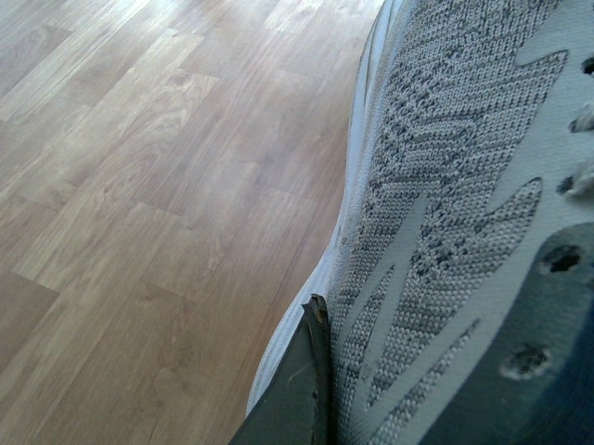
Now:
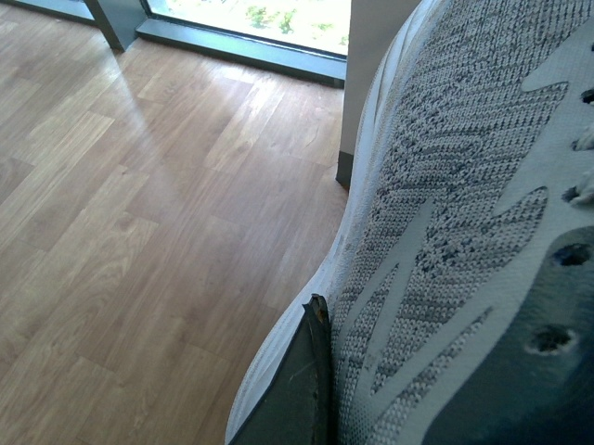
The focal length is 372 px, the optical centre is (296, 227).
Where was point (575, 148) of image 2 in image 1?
moved
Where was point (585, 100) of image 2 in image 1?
moved
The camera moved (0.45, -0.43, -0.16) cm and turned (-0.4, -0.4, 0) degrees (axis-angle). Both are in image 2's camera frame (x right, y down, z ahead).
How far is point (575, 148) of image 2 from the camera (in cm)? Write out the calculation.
Match in image 1: it moved, so can't triangulate
Depth by eye ≈ 6.7 cm
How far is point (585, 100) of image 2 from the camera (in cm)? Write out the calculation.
Match in image 1: it moved, so can't triangulate
Depth by eye ≈ 7.2 cm
